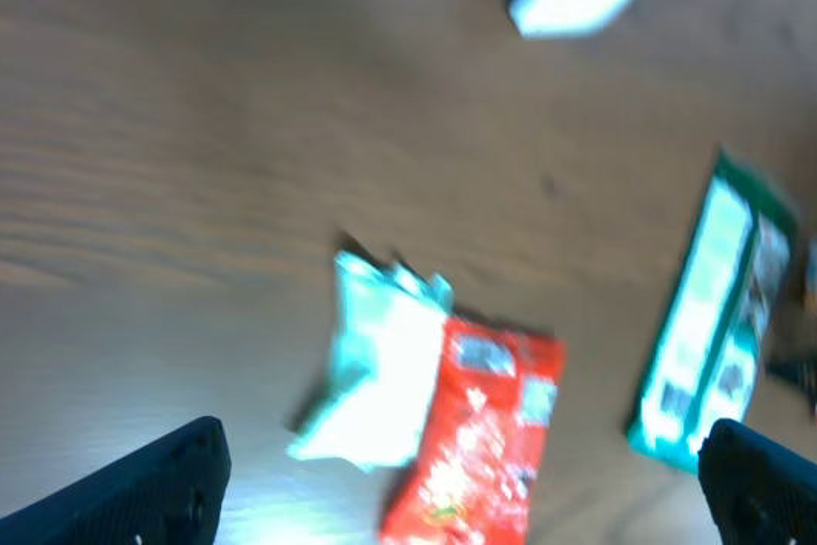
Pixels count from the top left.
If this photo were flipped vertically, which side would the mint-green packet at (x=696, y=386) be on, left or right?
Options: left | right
right
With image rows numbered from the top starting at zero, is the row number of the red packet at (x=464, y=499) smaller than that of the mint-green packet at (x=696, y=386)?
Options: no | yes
no
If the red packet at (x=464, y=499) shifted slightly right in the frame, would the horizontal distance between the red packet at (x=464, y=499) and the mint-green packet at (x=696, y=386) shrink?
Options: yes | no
yes
